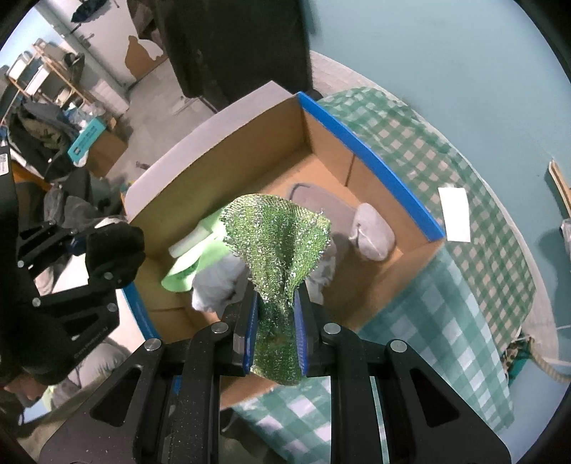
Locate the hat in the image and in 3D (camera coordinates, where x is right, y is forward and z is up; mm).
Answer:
(114,250), at (-124, 135, -14)

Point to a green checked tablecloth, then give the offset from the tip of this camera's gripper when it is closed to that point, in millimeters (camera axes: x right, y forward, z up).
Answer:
(464, 250), offset (607, 390, -24)

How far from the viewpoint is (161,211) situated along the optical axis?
0.243 m

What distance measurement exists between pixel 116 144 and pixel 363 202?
1.847 m

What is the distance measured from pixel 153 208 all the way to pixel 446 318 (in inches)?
16.46

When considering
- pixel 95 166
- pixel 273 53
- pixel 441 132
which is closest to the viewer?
pixel 441 132

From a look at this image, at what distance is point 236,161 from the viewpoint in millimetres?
264

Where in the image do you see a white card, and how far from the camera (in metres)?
[455,213], 0.541 metres

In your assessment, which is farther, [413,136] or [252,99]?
[413,136]

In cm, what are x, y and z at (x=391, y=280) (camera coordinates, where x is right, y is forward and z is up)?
(11.8, 20.0, -5.0)

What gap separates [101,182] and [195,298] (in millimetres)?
1639

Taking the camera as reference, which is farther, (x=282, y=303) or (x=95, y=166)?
(x=95, y=166)

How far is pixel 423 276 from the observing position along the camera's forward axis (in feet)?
0.820

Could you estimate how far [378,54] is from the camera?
52.2 centimetres

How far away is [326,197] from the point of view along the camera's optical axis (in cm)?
27.8

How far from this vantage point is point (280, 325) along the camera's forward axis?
0.348ft

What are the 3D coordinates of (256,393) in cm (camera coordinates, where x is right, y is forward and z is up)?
(-1.7, 15.2, -14.0)

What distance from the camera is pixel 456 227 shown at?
531 mm

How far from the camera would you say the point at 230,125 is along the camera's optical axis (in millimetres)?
358

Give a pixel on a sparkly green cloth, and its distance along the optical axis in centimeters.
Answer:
(278,243), 11.2 centimeters

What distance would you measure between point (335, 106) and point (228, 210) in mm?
783
